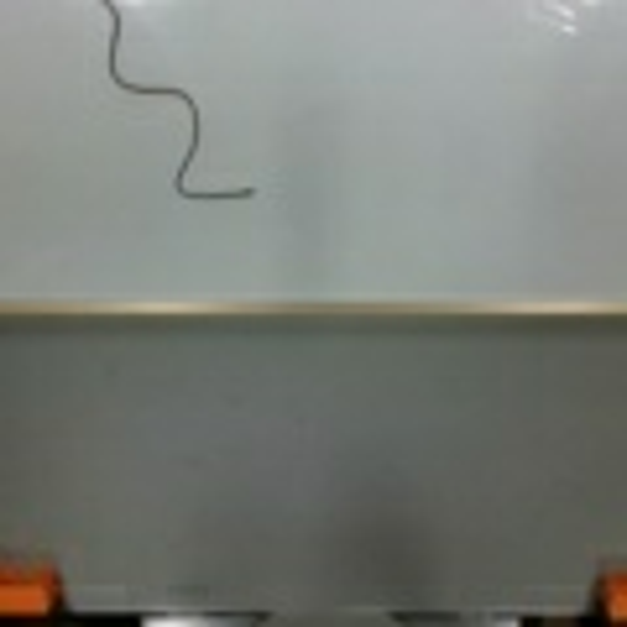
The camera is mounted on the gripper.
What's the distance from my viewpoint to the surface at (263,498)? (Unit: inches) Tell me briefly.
The surface at (263,498) sits about 14.3 inches away.

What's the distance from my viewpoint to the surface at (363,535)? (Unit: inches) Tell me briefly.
The surface at (363,535) sits about 14.5 inches away.

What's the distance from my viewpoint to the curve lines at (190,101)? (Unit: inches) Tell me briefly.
The curve lines at (190,101) sits about 11.4 inches away.

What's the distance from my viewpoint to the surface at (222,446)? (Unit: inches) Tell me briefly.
The surface at (222,446) sits about 14.0 inches away.

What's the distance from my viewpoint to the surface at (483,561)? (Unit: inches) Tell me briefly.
The surface at (483,561) sits about 14.6 inches away.

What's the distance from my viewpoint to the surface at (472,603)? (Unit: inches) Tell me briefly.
The surface at (472,603) sits about 14.8 inches away.

